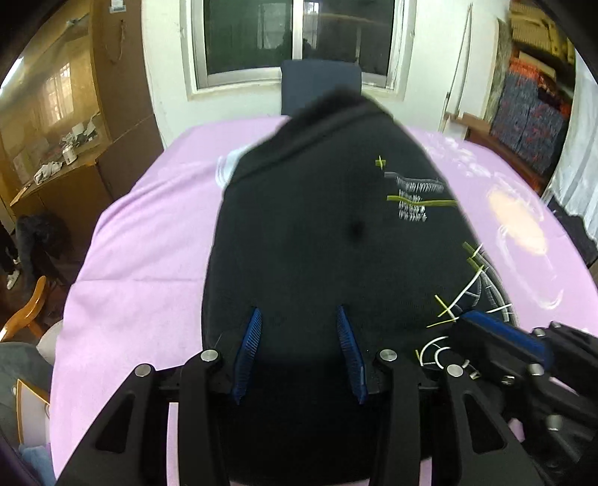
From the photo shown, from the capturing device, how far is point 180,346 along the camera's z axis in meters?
0.147

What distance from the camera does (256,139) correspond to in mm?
376

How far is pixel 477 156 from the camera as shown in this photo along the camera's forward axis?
428 millimetres

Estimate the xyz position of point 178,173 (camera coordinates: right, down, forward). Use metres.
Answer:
(-0.187, -0.125, 0.307)

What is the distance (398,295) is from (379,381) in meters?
0.062

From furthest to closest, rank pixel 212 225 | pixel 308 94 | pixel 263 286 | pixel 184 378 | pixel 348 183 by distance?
1. pixel 308 94
2. pixel 212 225
3. pixel 348 183
4. pixel 263 286
5. pixel 184 378

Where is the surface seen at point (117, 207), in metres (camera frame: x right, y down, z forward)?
(-0.255, -0.066, 0.244)

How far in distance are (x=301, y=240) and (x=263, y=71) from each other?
1.244 m

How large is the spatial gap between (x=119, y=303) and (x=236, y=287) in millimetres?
136

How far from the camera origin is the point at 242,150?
0.338 meters

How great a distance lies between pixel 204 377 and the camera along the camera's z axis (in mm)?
64

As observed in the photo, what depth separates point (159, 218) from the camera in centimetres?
23.8

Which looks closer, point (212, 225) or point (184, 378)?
point (184, 378)

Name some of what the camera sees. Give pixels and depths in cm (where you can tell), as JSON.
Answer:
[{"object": "dark blue chair", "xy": [321, 82], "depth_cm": 86.7}, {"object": "purple table cover", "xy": [149, 239], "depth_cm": 21.5}, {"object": "wooden chair", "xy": [26, 314]}, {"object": "black garment", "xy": [329, 243], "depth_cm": 14.2}, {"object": "wooden cabinet", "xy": [52, 123]}, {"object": "window", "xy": [295, 33]}]

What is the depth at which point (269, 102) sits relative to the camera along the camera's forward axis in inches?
39.15

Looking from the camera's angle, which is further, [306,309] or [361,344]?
[306,309]

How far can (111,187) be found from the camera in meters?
0.677

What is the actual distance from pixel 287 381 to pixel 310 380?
11 mm
